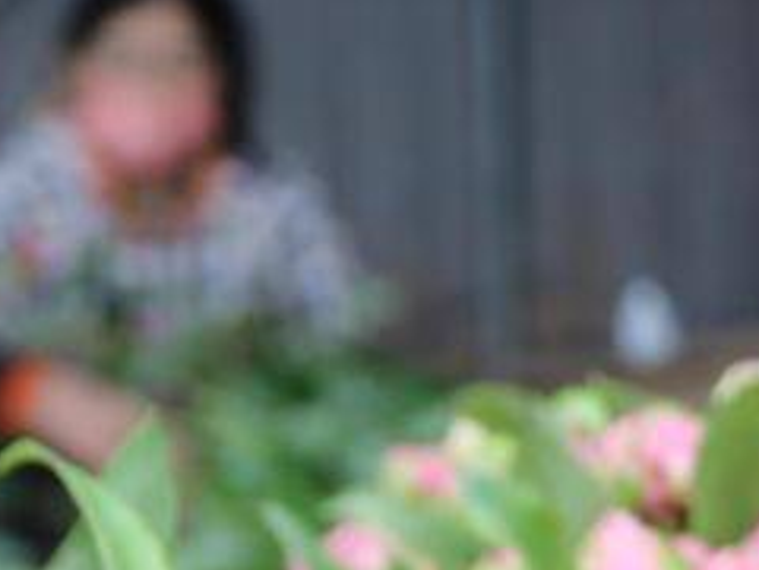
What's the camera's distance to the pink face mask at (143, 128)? roughly 14.6ft
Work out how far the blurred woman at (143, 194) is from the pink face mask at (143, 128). roughly 0.2ft
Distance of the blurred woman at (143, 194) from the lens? roughly 14.6ft
